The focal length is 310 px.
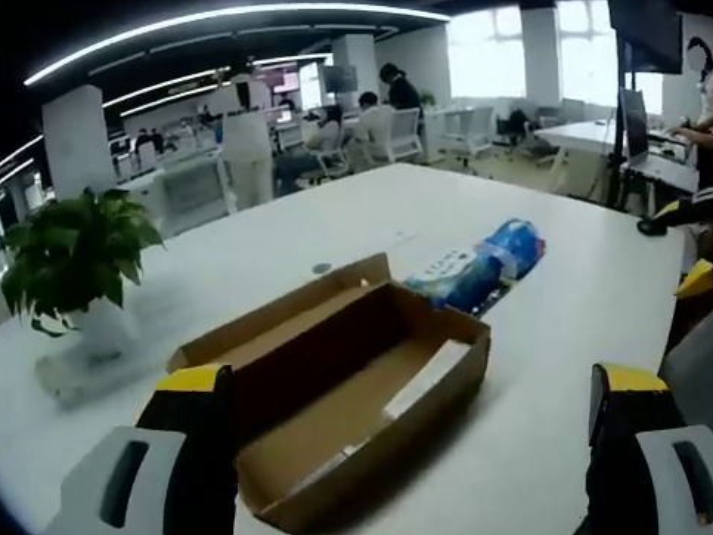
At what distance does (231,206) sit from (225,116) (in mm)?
1142

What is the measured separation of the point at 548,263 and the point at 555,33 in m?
5.23

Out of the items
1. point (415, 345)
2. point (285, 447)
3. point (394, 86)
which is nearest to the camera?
point (285, 447)

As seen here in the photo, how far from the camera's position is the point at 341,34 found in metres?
5.51

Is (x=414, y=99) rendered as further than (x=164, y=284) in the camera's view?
Yes

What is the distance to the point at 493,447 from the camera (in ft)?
0.86

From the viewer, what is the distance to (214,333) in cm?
42.9

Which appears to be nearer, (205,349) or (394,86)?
(205,349)

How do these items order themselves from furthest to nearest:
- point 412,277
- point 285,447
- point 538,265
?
point 538,265 > point 412,277 > point 285,447

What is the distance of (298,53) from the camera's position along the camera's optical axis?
578.5 cm

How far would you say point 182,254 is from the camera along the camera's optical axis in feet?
2.69

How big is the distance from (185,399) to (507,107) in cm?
563.6

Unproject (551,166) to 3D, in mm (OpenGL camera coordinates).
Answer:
(2654, 1367, -3536)

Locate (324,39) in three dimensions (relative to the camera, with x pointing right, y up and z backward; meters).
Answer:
(-0.940, 4.996, -5.620)

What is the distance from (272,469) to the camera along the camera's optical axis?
283 millimetres

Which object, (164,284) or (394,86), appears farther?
(394,86)

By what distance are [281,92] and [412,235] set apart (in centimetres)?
319.1

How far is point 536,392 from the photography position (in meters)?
0.30

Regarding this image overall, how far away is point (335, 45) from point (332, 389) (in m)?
7.43

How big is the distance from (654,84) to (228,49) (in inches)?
287.99

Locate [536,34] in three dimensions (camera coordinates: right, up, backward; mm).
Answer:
(2799, 3775, -3402)

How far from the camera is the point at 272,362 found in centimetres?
32.8

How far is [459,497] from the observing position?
22.7cm
